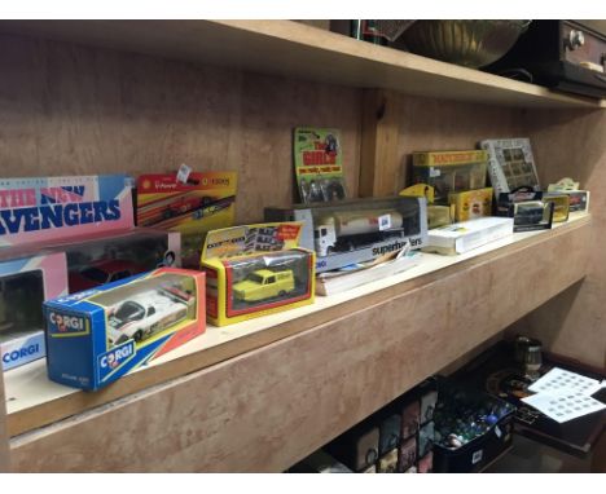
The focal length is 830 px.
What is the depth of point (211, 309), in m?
0.911
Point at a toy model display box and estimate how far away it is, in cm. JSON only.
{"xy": [358, 228], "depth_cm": 114.9}
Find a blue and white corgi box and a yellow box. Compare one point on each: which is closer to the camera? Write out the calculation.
Blue and white corgi box: at (122, 326), depth ≈ 79.7 cm
Yellow box: at (257, 272), depth ≈ 94.6 cm
Comparison: 79.7 < 94.6
Closer to the camera: blue and white corgi box
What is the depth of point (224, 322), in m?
0.909
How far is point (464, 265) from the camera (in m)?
1.234
